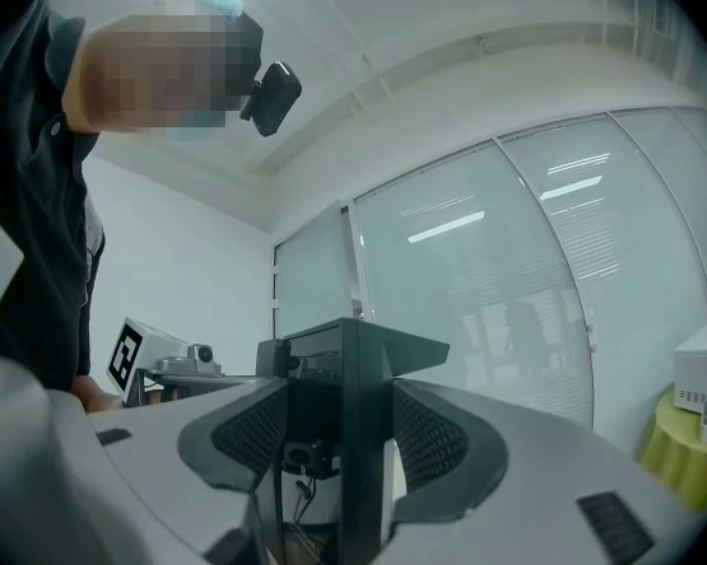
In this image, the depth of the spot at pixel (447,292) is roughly 37.6 inches.
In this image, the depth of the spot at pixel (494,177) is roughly 35.7 inches.
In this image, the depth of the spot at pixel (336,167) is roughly 63.6 inches.
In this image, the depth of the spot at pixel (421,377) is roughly 36.4 inches.
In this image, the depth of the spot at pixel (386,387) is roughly 3.9 inches.
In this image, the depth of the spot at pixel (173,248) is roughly 43.7 inches.
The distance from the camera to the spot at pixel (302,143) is 74.7 inches.
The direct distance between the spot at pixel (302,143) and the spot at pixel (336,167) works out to 29.7 inches.
